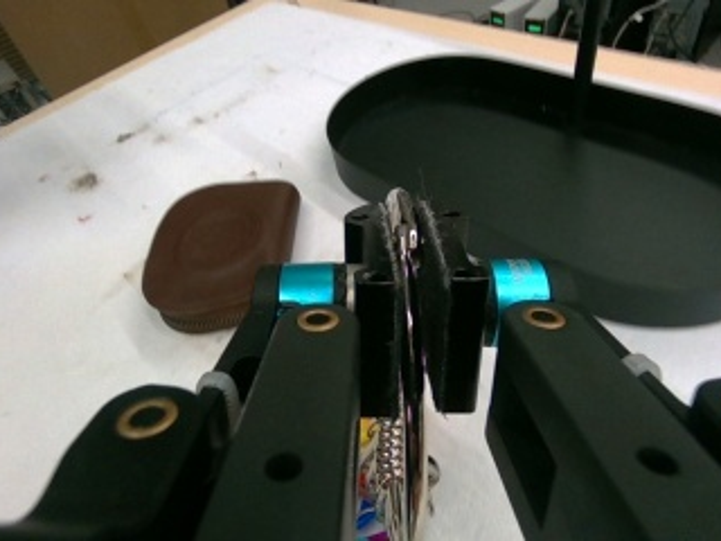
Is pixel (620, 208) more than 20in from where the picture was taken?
No
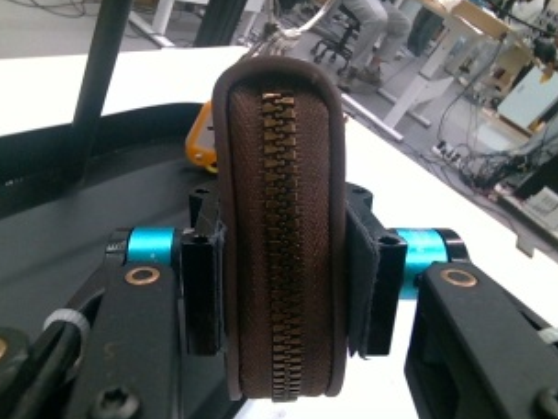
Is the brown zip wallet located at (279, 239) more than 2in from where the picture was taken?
Yes
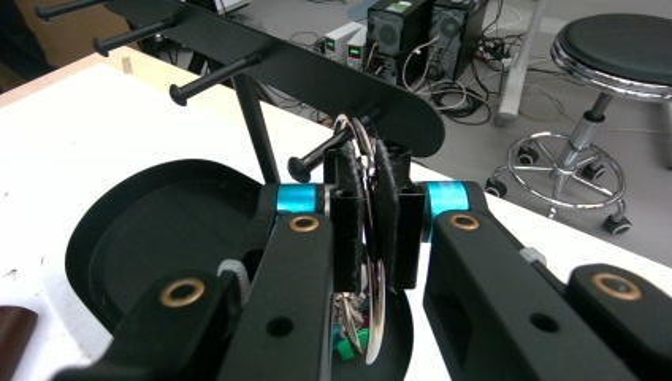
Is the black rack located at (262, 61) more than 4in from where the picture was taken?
Yes
